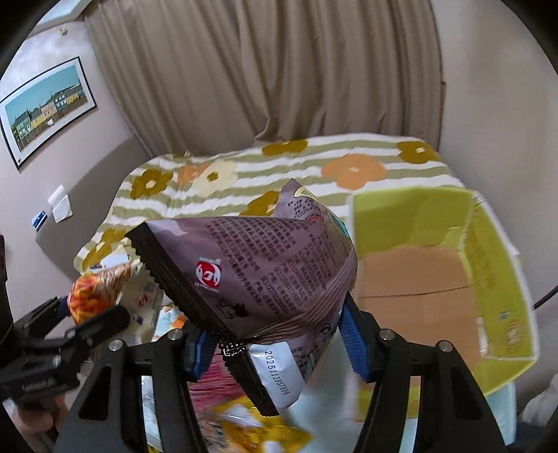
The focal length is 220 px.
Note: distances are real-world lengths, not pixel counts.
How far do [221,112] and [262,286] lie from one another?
1493 millimetres

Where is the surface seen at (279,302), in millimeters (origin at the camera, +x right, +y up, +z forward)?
(0, -25, 81)

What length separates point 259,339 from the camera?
0.269 feet

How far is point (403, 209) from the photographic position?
31.9 cm

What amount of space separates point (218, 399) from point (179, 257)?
267 mm

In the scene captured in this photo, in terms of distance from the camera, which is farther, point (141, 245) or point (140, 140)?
point (140, 140)

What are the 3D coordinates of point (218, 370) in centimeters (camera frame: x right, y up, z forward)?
(-8.0, -17.4, 23.5)

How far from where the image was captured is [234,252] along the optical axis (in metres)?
0.07

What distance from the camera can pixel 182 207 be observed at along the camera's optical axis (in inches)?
39.81

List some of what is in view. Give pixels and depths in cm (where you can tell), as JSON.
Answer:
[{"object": "open yellow-green cardboard box", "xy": [495, 265]}, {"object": "orange bag", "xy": [94, 286]}, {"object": "mauve snack bag", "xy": [251, 272], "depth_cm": 7.7}]

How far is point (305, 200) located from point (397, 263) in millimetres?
303

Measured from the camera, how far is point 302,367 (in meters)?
0.09

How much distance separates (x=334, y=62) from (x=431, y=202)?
1.08m

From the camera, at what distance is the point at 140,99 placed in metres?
1.08

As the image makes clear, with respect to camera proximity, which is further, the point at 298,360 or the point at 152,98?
the point at 152,98

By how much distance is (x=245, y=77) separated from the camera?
3.075 feet

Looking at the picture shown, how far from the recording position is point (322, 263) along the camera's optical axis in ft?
0.32

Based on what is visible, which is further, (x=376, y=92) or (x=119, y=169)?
(x=119, y=169)
